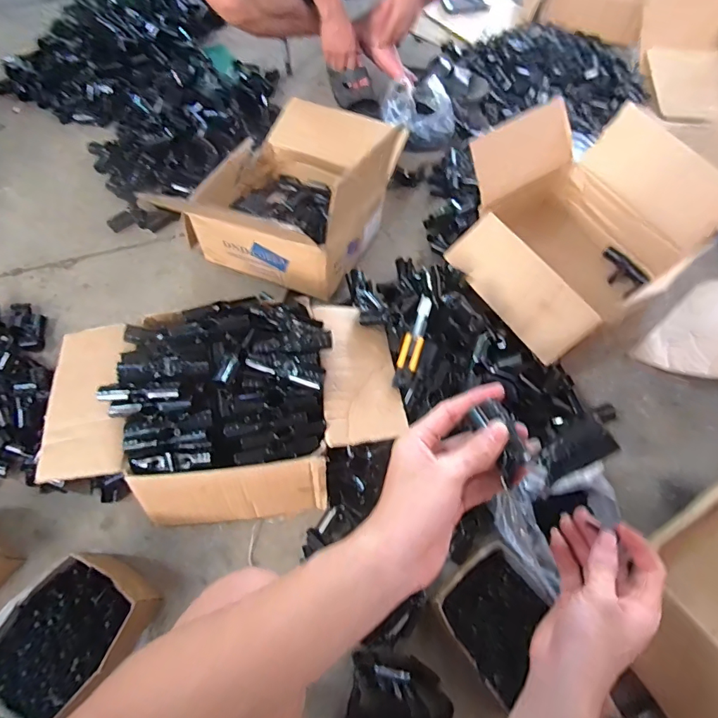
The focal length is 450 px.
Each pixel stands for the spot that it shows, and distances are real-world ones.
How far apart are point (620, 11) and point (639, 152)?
0.881 meters

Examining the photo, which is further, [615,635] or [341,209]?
[341,209]

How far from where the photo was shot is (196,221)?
92.4 cm

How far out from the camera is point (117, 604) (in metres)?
0.682

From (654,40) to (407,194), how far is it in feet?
3.494

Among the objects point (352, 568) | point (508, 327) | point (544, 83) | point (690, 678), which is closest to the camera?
point (352, 568)

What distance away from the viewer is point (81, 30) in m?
1.223

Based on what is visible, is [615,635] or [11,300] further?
[11,300]

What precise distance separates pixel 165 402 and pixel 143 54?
1169mm

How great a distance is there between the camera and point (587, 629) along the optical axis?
35.1 centimetres

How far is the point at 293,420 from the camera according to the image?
704 millimetres

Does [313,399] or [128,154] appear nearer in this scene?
[313,399]

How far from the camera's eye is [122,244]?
3.371 feet

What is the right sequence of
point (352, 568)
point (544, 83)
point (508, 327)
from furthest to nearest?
point (544, 83) > point (508, 327) > point (352, 568)

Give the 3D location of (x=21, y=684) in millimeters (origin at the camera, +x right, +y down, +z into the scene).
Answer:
(-454, 439, 601)

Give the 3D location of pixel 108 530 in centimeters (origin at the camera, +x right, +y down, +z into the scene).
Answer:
(-43.8, 30.1, 78.0)

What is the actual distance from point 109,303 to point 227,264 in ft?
0.891

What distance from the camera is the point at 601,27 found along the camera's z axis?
1.471m

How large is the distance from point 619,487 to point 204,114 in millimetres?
1207

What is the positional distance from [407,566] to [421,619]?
1.683ft

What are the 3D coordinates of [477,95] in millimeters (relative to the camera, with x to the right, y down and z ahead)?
(347, -772, 1310)

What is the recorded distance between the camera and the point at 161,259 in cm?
100.7

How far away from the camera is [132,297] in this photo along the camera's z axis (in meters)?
0.974
